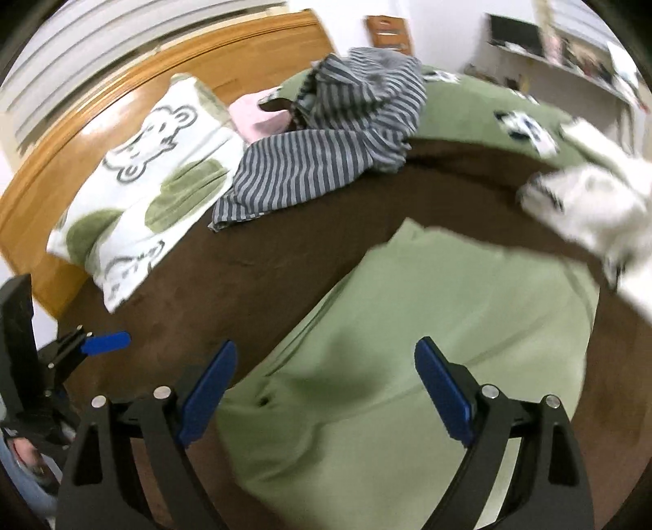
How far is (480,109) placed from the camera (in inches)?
11.87

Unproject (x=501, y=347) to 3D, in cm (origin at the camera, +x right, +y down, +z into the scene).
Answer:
(15.9, 6.9, 17.5)

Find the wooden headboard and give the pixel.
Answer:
[122,94]

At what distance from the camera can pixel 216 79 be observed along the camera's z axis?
1.875 ft

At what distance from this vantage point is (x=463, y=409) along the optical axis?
0.06 m

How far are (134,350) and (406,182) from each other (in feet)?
1.79

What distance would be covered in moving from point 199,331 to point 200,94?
2.176 feet

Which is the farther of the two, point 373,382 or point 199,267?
point 199,267

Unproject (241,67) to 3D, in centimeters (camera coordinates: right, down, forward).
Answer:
(-28.7, -69.5, 60.2)

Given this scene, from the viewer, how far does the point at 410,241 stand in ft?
0.83

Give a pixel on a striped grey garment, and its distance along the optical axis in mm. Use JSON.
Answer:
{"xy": [338, 151], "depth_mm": 387}

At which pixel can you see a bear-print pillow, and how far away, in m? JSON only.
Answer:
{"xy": [150, 184], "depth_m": 0.488}

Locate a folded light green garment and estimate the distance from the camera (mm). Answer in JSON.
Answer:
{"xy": [380, 340], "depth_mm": 204}

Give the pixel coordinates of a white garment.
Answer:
(595, 196)

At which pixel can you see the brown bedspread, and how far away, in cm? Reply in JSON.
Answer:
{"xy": [309, 252], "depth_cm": 35.2}

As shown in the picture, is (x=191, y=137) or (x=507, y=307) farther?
(x=191, y=137)

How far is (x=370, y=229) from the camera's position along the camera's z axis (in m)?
0.35

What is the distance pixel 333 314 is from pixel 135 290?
439mm

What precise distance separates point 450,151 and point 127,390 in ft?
2.16

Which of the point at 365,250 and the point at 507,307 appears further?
the point at 365,250

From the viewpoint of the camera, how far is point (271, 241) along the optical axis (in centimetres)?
39.1

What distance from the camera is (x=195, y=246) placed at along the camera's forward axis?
17.51 inches

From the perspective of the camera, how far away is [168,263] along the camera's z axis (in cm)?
43.4
